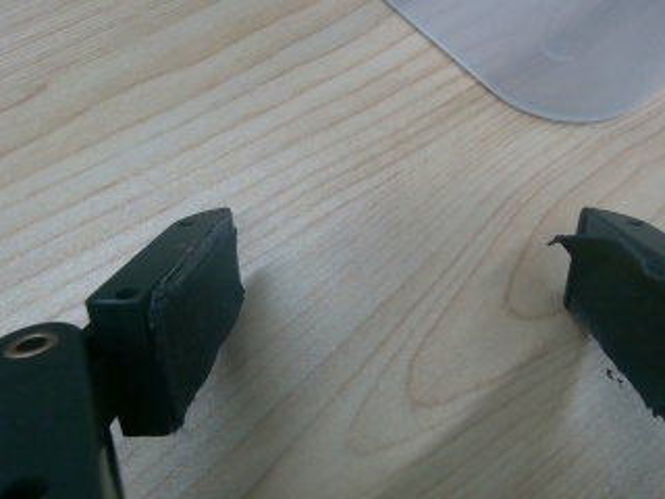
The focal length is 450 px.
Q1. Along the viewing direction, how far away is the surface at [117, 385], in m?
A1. Close to 0.069 meters.

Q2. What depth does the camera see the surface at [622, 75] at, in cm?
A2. The depth is 12.7 centimeters.

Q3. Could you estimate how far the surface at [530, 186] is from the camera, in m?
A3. Roughly 0.115 meters from the viewpoint.

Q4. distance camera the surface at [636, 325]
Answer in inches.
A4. 2.9 inches from the camera.

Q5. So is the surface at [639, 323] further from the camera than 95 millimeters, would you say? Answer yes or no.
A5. no

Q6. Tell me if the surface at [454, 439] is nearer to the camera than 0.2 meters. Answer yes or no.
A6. yes

